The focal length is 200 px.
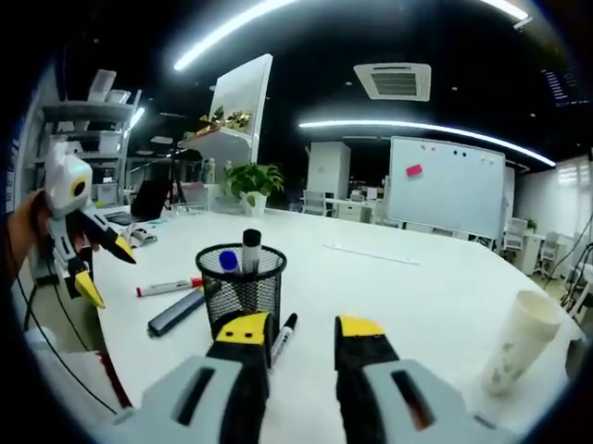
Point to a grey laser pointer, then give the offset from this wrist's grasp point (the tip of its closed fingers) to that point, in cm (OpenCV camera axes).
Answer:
[181, 312], offset (-16.4, 5.6, 5.8)

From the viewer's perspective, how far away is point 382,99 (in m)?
2.408

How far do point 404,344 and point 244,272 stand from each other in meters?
0.200

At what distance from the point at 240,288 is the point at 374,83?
2851 millimetres

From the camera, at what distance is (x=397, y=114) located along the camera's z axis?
9.815ft

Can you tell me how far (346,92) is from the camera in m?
2.606

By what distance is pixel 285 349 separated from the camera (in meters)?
0.175

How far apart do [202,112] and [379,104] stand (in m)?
3.531

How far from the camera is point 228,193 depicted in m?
1.108

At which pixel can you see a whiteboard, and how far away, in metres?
(445, 190), 1.028 metres

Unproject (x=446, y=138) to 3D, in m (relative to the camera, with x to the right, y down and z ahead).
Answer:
(3.289, -1.967, 3.367)

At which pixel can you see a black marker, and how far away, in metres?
(283, 335), 0.179 metres

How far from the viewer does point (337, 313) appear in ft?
0.827

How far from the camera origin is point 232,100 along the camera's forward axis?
4.493ft

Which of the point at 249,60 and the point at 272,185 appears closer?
the point at 272,185

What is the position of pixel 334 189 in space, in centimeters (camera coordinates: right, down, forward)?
(86.5, -99.9, 579.0)

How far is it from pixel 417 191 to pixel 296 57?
88.19 inches

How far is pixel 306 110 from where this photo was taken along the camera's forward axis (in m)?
3.524

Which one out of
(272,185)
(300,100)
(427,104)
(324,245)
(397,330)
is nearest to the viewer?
(397,330)

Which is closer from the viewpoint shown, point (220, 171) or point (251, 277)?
point (251, 277)

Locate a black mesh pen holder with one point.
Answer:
(241,282)

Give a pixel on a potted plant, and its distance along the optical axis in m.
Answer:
(252, 180), 0.977 m

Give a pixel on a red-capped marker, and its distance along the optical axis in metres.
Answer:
[167, 288], 0.232 metres
